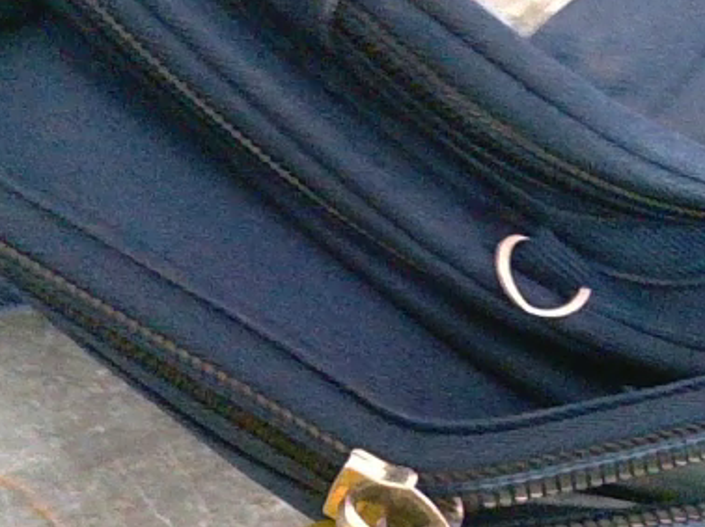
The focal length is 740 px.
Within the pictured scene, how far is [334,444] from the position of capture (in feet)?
0.284

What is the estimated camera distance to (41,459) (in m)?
0.142

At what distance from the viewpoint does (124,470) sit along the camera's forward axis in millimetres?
147

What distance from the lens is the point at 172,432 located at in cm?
15.2

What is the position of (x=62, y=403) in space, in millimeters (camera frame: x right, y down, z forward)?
(-58, 28, 147)

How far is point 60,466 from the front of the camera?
0.469 feet

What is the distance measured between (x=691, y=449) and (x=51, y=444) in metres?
0.116

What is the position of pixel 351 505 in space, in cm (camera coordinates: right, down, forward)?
(0.0, 2.6, 7.8)

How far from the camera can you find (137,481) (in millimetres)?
147

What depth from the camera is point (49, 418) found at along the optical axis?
0.477ft

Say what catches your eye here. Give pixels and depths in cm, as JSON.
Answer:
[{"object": "slider", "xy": [394, 501], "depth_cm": 7.7}]

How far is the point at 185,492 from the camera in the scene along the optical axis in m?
0.149
